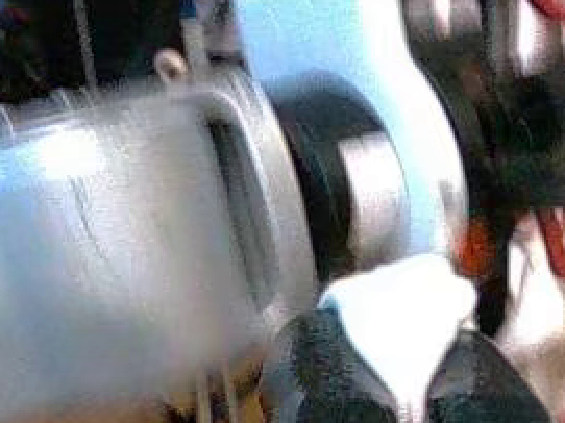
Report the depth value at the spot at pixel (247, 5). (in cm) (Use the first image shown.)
19.2 centimetres

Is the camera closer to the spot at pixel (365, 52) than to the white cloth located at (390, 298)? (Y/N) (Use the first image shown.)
N

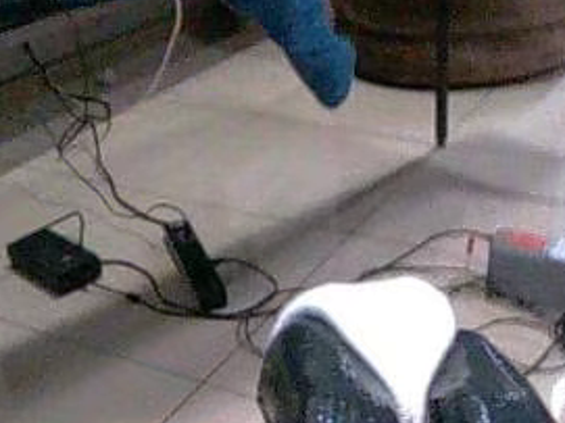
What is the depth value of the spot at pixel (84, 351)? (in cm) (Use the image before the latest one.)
15.9 centimetres

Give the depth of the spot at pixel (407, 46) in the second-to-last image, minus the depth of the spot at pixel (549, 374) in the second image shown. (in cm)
-99.3 centimetres

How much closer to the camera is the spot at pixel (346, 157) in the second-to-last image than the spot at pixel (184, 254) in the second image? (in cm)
127.4 centimetres

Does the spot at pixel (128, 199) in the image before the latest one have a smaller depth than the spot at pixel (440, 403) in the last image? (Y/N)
N

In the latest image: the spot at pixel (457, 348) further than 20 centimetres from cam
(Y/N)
N

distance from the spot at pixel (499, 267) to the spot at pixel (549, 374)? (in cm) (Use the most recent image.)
20.9 centimetres

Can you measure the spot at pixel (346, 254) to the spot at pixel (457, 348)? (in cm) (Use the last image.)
140.3 centimetres

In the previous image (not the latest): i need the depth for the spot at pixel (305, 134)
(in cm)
17.1 centimetres

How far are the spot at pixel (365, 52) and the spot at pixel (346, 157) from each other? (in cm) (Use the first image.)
2.4 centimetres

